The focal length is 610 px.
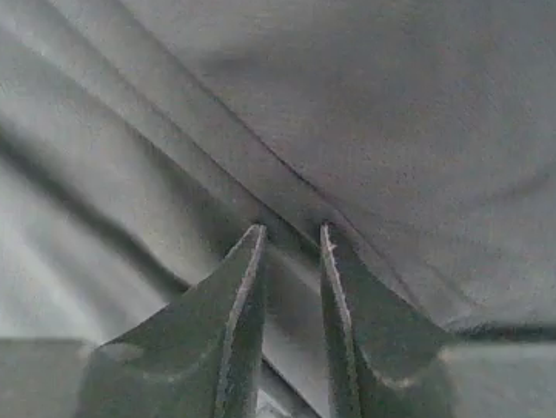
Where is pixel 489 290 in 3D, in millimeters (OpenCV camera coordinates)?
(48, 18, 138)

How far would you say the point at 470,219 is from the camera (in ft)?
0.421

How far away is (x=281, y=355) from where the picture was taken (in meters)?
0.166

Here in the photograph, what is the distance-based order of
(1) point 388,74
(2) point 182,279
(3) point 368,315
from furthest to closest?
(2) point 182,279, (1) point 388,74, (3) point 368,315

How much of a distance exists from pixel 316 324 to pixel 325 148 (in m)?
0.051

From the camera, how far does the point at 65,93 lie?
0.139 m

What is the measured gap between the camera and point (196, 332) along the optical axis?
8.5 cm

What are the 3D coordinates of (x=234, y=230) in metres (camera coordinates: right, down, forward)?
(-0.010, 0.005, 0.148)

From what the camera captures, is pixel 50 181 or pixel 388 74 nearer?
pixel 388 74

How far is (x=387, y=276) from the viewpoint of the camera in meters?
0.145

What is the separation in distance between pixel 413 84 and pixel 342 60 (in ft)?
0.047

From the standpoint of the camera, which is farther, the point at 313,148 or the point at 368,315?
the point at 313,148

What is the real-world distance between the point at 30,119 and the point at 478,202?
104mm

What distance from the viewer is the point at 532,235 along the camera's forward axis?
0.125 meters

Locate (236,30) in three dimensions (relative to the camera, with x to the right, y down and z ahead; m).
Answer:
(-0.008, -0.036, 0.119)

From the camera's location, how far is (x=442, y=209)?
0.129m

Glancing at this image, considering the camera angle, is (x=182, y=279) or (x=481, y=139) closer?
(x=481, y=139)

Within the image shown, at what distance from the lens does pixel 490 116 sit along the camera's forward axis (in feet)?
0.370

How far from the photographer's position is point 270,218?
14.4cm

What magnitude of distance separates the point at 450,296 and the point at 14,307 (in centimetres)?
12.3

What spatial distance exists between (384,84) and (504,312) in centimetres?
6.2

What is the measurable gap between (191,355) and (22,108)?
93 millimetres

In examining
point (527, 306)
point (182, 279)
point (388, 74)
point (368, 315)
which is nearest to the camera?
point (368, 315)
